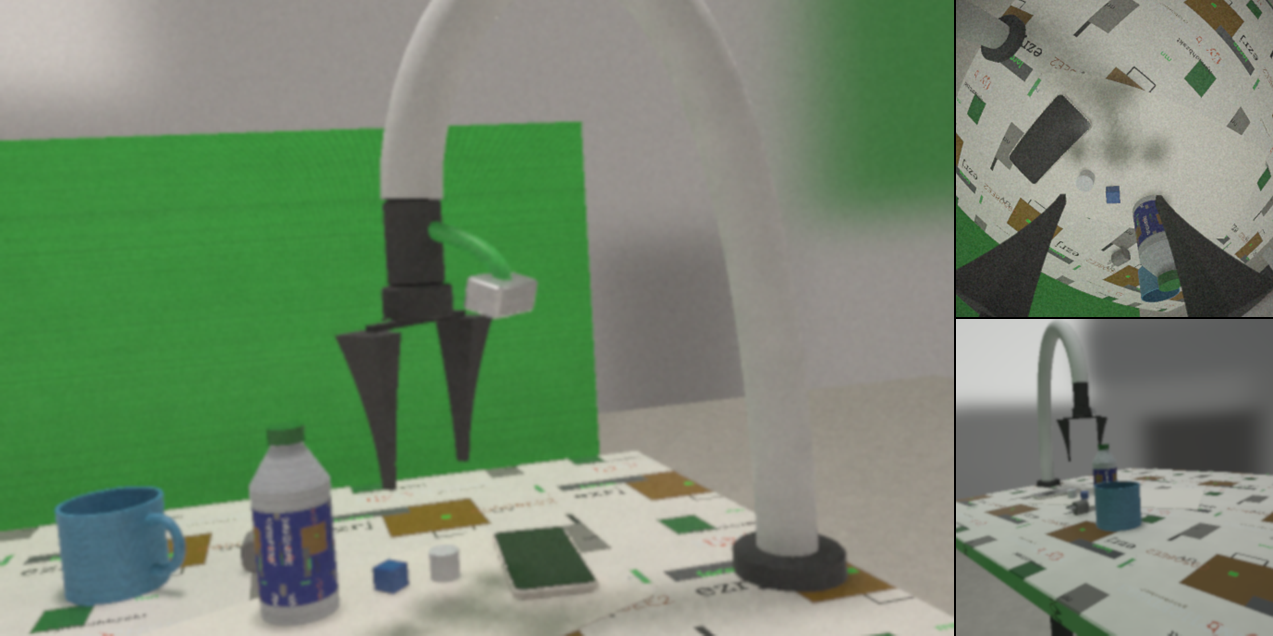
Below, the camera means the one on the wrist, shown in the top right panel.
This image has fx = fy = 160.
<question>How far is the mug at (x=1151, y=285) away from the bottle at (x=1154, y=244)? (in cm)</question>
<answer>19.4 centimetres.</answer>
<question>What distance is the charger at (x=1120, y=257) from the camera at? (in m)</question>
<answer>0.279 metres.</answer>
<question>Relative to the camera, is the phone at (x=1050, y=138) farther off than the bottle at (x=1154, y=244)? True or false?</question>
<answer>True.</answer>
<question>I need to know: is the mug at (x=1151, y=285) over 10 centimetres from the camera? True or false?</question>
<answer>True.</answer>
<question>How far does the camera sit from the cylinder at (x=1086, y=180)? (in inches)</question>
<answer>9.1 inches.</answer>
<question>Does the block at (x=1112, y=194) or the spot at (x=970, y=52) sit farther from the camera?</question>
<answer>The spot at (x=970, y=52).</answer>
